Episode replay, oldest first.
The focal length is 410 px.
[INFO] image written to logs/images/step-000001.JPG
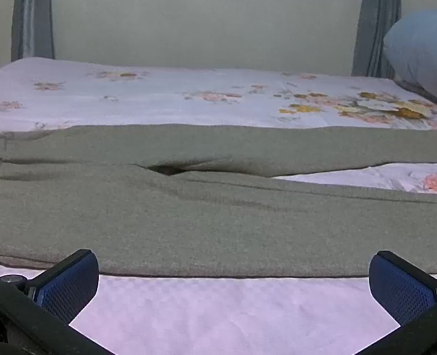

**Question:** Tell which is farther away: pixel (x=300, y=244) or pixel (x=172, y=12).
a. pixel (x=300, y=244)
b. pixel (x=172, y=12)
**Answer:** b

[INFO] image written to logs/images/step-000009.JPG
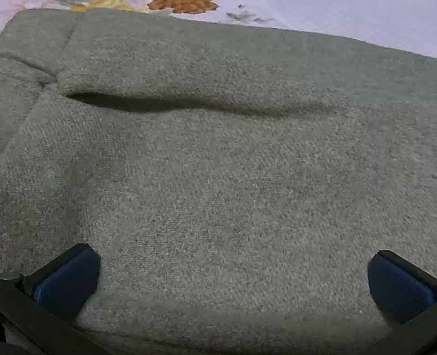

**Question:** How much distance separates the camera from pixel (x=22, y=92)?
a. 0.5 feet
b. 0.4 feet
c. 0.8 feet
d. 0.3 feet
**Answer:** a

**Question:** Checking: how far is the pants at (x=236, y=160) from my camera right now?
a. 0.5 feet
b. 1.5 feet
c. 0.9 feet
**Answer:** a

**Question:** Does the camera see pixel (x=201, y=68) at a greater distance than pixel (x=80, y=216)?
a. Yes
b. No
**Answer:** a

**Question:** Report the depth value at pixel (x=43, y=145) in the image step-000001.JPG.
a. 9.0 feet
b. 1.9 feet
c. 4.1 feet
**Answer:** b

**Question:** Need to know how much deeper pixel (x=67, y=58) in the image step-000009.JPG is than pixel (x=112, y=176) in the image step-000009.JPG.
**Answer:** 0.1 feet

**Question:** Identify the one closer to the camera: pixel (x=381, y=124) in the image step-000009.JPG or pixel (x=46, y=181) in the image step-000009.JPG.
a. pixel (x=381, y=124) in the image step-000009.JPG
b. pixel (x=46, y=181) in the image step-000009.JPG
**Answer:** b

